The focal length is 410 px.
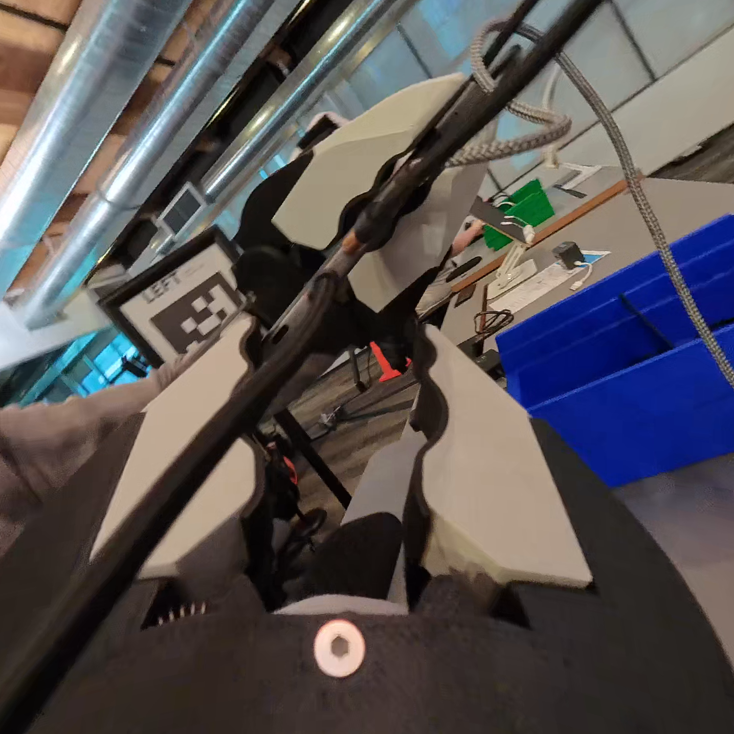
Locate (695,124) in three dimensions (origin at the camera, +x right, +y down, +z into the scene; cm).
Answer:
(298.7, -223.0, 401.7)

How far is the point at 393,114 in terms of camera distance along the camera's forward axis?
0.451 ft

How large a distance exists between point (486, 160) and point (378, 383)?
3944mm

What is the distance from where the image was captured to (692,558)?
27.6 cm

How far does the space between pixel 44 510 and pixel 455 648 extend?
68 millimetres

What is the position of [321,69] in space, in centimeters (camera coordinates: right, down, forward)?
(-46.6, -288.2, 396.0)

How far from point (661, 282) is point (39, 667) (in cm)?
55.1

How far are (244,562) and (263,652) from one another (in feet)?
0.08

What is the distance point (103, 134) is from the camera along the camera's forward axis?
9.230ft

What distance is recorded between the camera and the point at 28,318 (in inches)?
174.46

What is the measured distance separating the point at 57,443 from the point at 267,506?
375 millimetres

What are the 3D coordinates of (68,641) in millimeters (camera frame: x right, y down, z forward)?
(-39, 35, 50)

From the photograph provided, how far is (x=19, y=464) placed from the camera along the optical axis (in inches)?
12.79

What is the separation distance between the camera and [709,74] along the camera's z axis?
386.9cm

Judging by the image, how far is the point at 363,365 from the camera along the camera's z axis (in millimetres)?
4721

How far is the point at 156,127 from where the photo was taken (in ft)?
10.27

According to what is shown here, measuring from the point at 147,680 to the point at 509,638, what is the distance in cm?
4.3

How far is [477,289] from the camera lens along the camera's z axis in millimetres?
1635
